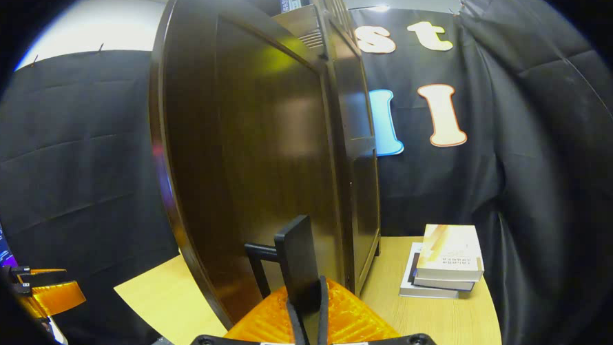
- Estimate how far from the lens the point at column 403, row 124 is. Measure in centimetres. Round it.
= 48
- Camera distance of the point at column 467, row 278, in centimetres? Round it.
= 15
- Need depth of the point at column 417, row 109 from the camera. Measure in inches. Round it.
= 19
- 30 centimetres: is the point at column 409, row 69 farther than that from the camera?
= yes
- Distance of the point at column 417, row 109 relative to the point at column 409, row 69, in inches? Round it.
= 5
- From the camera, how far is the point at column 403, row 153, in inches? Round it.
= 19
